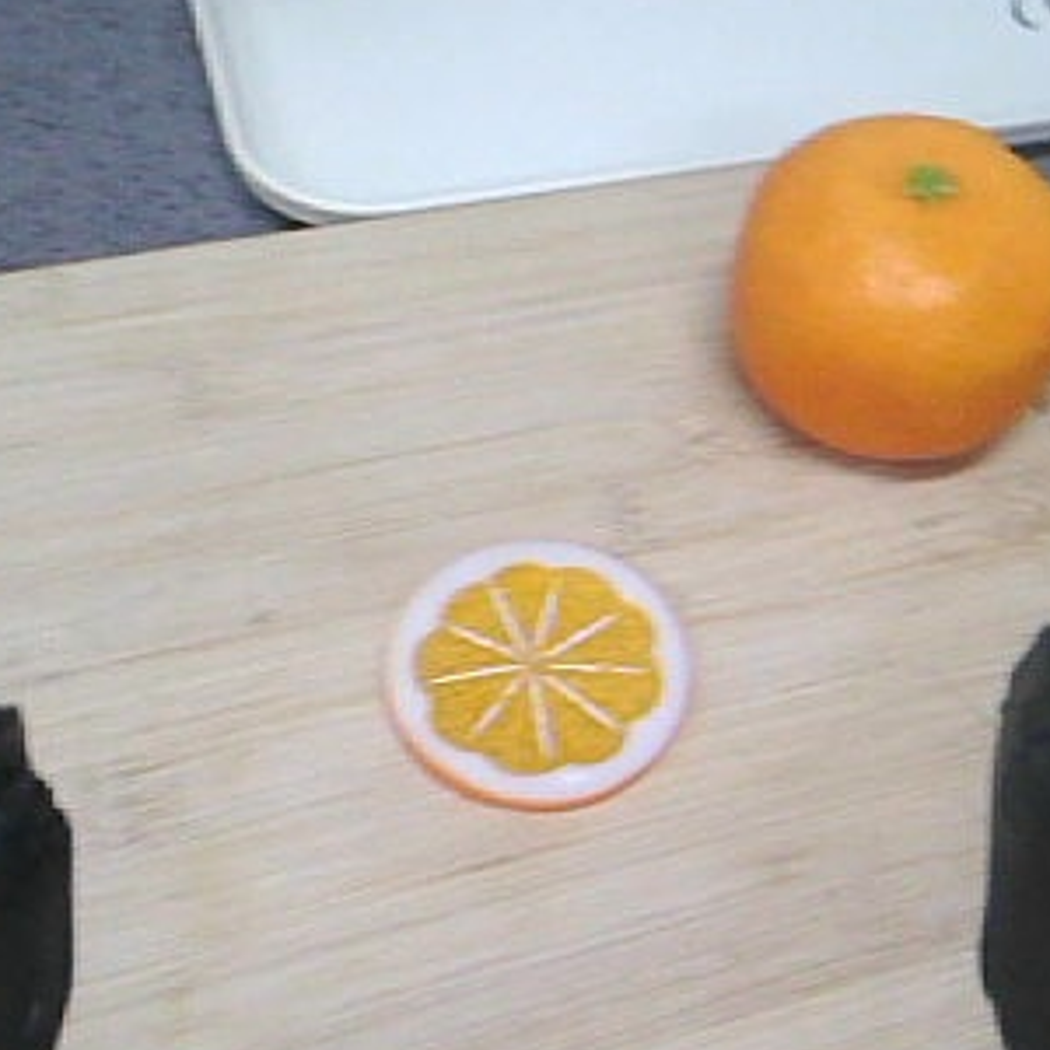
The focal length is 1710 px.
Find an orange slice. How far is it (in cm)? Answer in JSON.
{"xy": [540, 659], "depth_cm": 32.0}
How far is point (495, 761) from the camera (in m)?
0.304
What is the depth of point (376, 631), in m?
0.324
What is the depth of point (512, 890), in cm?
29.3
